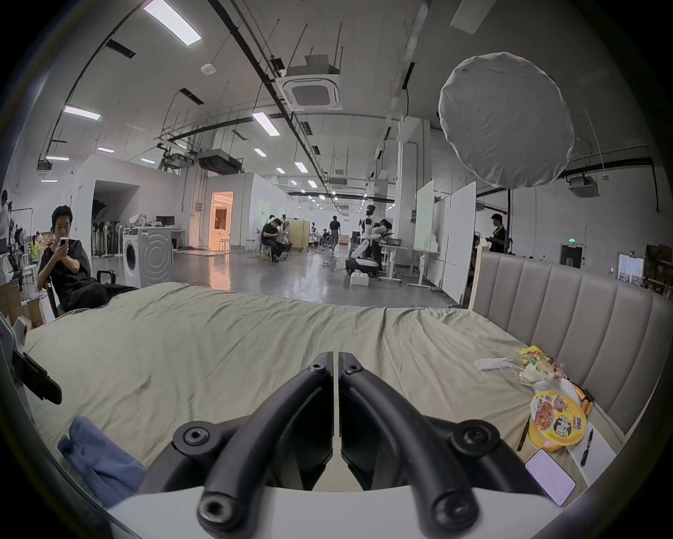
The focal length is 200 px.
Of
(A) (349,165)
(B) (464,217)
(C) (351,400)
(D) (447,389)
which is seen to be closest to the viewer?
(C) (351,400)

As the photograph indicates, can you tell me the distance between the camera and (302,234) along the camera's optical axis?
712.6cm

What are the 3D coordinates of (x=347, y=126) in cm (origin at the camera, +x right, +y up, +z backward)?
(38.3, 490.2, -569.4)

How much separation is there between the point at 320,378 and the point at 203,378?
46.2cm

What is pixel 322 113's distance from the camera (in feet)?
17.105

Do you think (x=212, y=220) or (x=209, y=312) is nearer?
(x=209, y=312)

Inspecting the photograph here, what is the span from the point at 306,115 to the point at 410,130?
3.808 meters

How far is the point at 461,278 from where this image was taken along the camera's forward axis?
245.5 centimetres

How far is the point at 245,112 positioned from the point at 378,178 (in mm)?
5088

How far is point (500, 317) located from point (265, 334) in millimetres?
1022

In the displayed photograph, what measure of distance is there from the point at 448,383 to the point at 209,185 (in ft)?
28.640

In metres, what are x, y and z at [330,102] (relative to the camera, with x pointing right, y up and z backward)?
(-0.106, 2.953, -2.718)

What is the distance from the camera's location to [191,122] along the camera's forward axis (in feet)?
13.877

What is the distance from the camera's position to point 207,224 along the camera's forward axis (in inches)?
255.17

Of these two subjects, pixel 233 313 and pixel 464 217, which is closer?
pixel 233 313

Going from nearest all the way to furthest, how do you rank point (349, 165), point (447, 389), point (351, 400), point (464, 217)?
point (351, 400)
point (447, 389)
point (464, 217)
point (349, 165)

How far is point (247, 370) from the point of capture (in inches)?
16.86

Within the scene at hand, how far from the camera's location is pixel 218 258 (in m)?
5.160

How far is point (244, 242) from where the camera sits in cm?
670.8

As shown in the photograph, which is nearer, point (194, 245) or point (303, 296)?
point (303, 296)

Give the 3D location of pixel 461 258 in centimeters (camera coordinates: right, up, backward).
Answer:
(181.0, 16.1, -253.4)

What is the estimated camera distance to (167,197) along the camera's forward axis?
5.304m

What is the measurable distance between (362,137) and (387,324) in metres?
7.238
